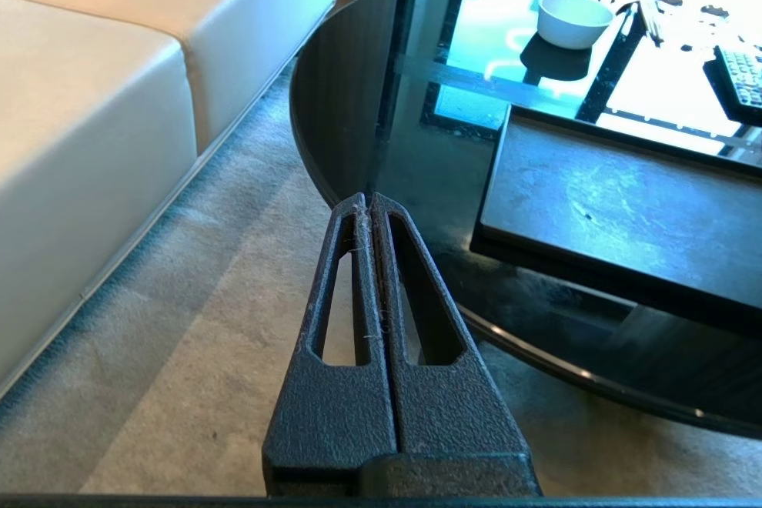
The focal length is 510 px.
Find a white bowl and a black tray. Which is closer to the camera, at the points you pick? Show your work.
White bowl: pixel (573, 16), depth ≈ 85.3 cm
Black tray: pixel (672, 225), depth ≈ 53.4 cm
Compare the depths: 53.4 < 85.3
Closer: black tray
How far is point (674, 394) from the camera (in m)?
0.41
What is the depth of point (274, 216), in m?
1.14
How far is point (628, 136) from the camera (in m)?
0.62
